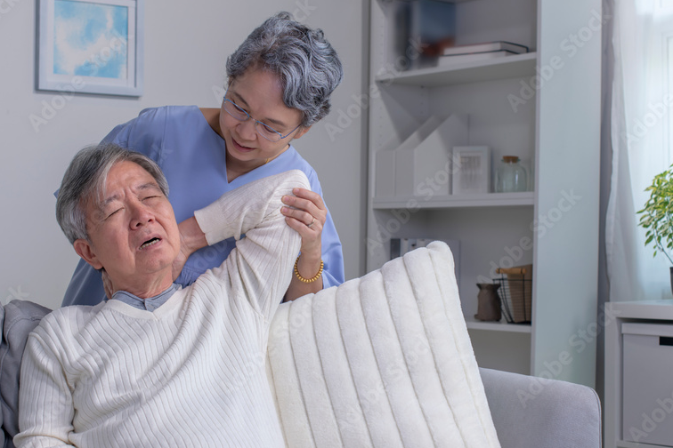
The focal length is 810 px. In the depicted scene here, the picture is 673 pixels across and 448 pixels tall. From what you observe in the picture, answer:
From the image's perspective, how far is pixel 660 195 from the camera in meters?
2.65

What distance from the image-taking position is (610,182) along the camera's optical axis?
9.94 ft

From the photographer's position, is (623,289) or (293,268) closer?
(293,268)

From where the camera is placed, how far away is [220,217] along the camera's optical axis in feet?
5.57

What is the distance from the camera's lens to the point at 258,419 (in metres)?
1.49

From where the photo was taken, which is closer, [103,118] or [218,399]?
[218,399]

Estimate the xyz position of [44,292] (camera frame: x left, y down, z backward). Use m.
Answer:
(1.00, 0.24, -2.77)

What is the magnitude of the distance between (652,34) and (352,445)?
6.86 feet

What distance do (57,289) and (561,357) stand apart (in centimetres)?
177

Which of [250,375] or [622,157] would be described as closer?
[250,375]

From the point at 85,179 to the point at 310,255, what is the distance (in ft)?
1.57

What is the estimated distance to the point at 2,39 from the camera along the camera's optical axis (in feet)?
8.74

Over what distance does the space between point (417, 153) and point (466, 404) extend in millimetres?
1738

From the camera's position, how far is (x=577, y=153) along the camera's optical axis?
2920 millimetres

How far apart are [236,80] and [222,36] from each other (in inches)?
59.2

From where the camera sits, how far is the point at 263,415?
4.95ft

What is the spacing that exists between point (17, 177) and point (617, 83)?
213 centimetres

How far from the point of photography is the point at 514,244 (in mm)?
3250

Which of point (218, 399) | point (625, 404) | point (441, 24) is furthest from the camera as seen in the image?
point (441, 24)

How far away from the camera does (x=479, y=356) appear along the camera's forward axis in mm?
3384

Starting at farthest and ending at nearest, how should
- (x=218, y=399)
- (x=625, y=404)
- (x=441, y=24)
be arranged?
1. (x=441, y=24)
2. (x=625, y=404)
3. (x=218, y=399)

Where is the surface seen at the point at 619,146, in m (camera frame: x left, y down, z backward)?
(-1.02, -0.28, -2.97)

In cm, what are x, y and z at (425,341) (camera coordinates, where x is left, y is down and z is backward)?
(-18, 24, -163)
